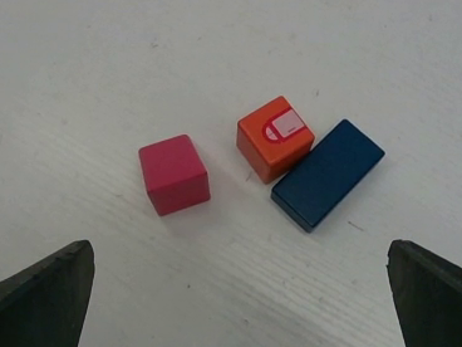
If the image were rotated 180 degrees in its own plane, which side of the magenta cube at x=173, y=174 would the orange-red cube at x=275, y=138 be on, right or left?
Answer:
left
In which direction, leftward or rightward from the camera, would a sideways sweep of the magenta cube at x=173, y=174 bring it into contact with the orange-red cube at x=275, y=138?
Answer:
rightward
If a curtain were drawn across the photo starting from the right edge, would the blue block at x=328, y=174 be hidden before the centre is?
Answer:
yes
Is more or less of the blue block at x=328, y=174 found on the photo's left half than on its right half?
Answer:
less
